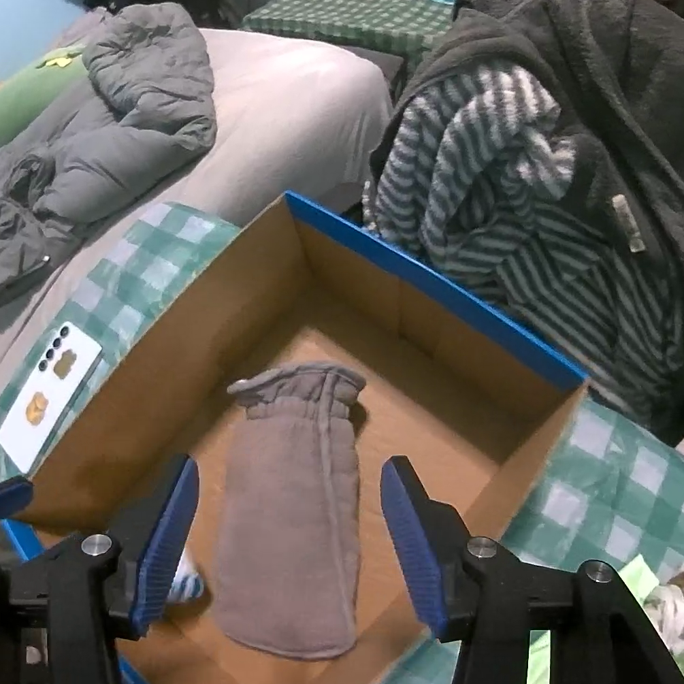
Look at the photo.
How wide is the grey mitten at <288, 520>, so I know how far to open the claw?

9.0 cm

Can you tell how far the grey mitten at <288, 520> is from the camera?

24.9 cm

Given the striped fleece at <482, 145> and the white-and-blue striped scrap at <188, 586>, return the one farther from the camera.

the striped fleece

